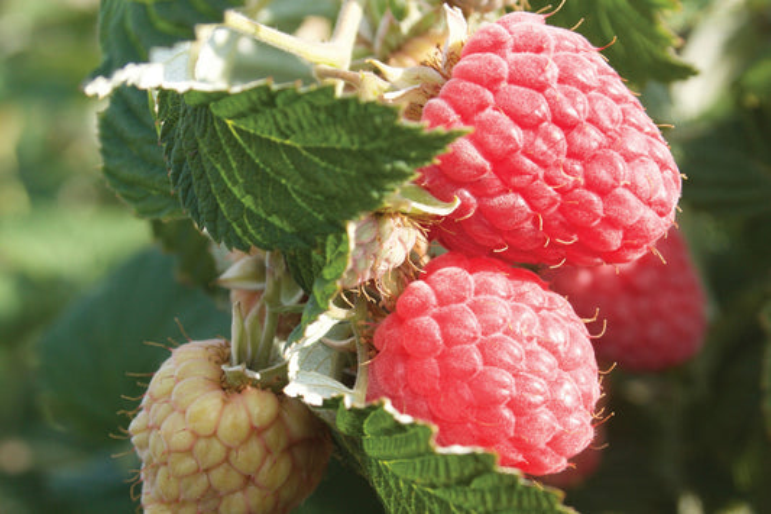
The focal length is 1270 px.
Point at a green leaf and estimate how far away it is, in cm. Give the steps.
Position in the image: (287, 161)
Edges: (171, 164), (443, 149)
Size in pixels = sqrt((443 - 171)^2 + (164 - 149)^2) = 272 px
Actual size ≈ 2.5 cm
Distance from the camera = focal length * actual size / size in pixels = 1270 * 2.5 / 272 = 11.7 cm
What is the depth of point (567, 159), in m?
0.122
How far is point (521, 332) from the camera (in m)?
0.119
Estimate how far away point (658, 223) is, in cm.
12.5
